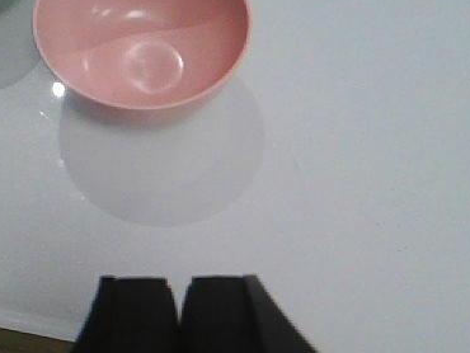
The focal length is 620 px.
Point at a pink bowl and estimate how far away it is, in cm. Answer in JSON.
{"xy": [141, 20], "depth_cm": 42.9}
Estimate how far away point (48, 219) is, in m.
0.39
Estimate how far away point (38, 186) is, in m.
0.40
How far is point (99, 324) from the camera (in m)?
0.09
